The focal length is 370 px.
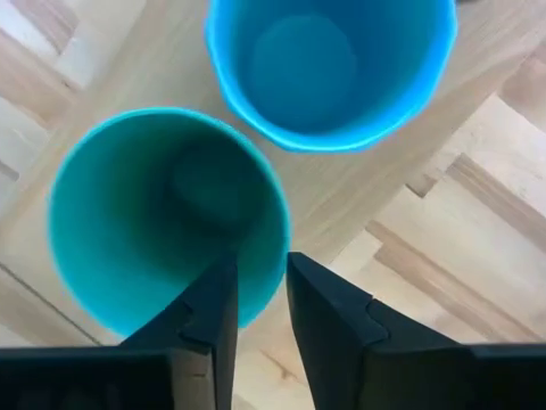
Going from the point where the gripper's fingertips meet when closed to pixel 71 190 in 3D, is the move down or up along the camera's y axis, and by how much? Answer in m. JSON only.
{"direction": "up", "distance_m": 0.023}

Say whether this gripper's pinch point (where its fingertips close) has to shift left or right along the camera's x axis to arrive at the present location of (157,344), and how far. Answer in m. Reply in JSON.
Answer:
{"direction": "left", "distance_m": 0.018}

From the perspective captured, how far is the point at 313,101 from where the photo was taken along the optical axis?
22.8 cm

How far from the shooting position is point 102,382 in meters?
0.033

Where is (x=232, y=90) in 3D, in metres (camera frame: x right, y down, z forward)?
(-0.015, -0.043, 0.138)

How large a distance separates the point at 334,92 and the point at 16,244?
0.239 meters

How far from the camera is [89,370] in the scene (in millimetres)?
33

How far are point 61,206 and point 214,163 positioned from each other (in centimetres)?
12.4

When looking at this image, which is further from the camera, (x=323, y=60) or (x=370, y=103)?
(x=323, y=60)

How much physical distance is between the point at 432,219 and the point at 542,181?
0.082 metres

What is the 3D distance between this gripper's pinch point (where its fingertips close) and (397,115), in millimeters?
78

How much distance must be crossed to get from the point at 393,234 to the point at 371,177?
73 millimetres

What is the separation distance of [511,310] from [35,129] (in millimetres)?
404

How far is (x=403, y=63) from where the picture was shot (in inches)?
6.42

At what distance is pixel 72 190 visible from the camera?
0.112m

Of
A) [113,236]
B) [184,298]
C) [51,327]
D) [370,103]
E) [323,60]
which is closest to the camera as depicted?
[184,298]

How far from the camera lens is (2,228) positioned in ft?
0.794

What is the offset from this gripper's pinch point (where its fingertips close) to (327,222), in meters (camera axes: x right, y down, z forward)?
(0.035, -0.007, 0.138)

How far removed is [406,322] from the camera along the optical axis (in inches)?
2.73

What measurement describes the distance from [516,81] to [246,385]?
315 millimetres

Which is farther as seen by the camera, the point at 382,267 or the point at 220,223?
the point at 382,267

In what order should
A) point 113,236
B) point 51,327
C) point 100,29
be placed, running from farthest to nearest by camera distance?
point 51,327, point 100,29, point 113,236

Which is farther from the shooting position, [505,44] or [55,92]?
[55,92]

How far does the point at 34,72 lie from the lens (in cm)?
26.6

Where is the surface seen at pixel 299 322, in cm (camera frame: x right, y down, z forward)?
(0.7, 3.0, 9.6)

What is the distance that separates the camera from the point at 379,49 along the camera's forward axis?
0.620 feet

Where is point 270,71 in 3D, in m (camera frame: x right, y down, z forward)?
(-0.002, -0.080, 0.223)
